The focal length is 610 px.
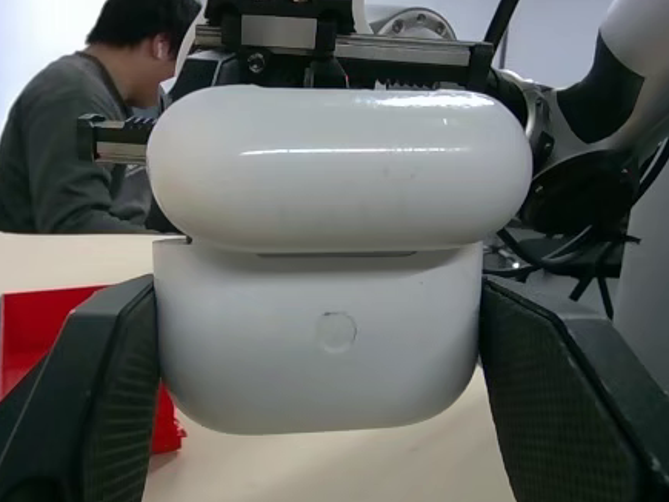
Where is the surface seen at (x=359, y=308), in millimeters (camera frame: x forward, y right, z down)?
(88, 3, 8)

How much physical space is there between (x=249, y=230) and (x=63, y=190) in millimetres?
891

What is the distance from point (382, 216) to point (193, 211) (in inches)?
0.97

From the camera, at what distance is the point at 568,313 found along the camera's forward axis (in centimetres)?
8.1

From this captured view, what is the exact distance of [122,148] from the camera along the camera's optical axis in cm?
16.4

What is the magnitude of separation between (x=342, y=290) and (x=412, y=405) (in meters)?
0.021

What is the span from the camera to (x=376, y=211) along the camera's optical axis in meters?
0.080

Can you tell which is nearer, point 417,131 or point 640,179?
point 417,131

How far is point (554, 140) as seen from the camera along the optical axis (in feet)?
1.042

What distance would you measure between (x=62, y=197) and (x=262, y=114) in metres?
0.889

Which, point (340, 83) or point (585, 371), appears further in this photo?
point (340, 83)

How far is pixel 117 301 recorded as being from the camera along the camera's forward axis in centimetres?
8.4

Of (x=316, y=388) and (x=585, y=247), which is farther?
(x=585, y=247)

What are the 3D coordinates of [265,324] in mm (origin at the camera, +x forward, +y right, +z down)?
(85, -10, 10)

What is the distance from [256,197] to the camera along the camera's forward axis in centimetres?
7.6

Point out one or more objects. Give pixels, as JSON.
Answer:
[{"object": "seated person", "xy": [68, 131]}]

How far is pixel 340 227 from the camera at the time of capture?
0.262ft

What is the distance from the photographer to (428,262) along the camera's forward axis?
0.293ft
